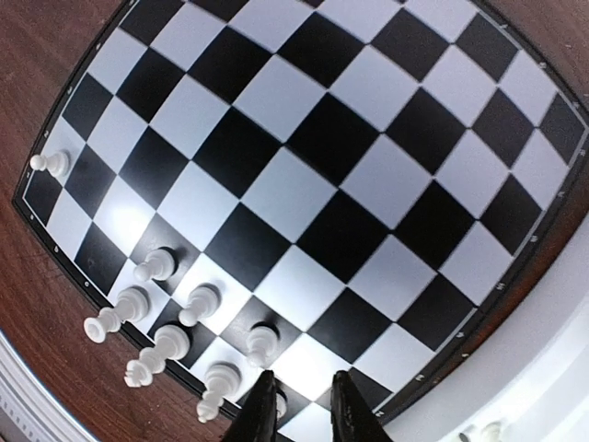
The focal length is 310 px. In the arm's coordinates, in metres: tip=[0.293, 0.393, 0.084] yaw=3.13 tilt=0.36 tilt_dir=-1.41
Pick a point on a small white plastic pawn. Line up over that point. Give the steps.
Small white plastic pawn: at (203, 299)
Going straight down, the gripper lands at: (311, 325)
Offset right in the picture ≈ -0.049 m
Offset up in the picture ≈ 0.014 m
Picture right, in the arm's axes = (cos(yaw), sin(yaw)) = (cos(3.13), sin(3.13)) = (-1.000, 0.012)
Picture up, in the arm's axes = (-sin(yaw), cos(yaw)) = (-0.012, -1.000)
Move = offset right · picture right + offset up · picture up = -0.049 · (-1.000, 0.012) + 0.014 · (-0.012, -1.000) = (0.049, -0.015) m
Target = tip + move = (0.293, 0.393) + (0.049, -0.015) = (0.342, 0.378) m
Length of the move = √(0.049² + (-0.015)²) = 0.051 m
Already lined up (within 0.02 m)? 0.051 ≥ 0.02, so no
